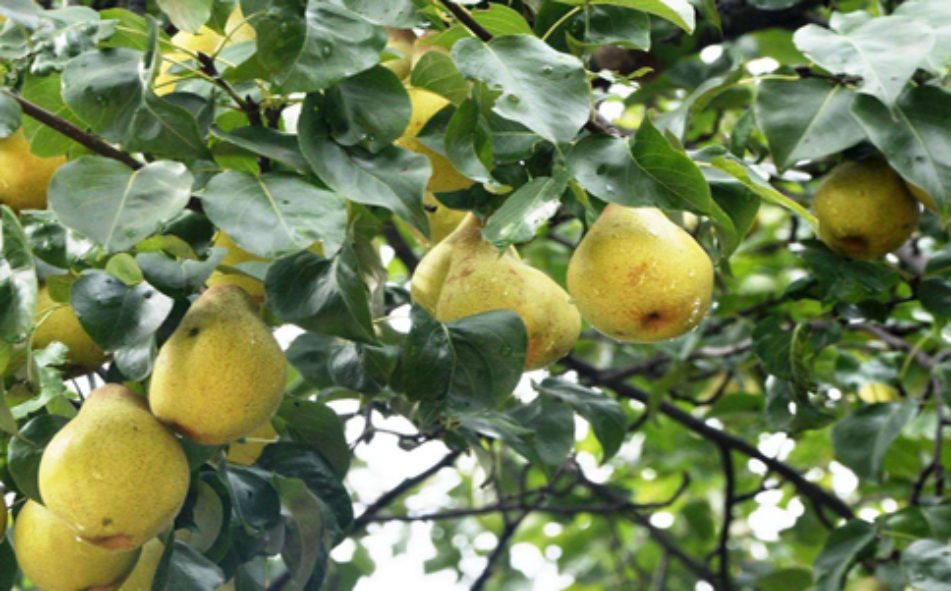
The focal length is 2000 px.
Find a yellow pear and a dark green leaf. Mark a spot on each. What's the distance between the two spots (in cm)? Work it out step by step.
Yellow pear: pixel (114, 472), depth: about 110.2 cm
Dark green leaf: pixel (118, 199), depth: about 101.9 cm
Gap in the image plane: about 14.8 cm
Depth gap = 110.2 - 101.9 = 8.3 cm
Total distance = sqrt(gap in the image plane^2 + depth gap^2) = sqrt(14.8^2 + 8.3^2) = 17.0 cm
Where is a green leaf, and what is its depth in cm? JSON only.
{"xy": [639, 171], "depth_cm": 111.5}
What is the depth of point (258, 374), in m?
1.128
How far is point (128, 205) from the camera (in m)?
1.015
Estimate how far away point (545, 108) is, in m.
1.087
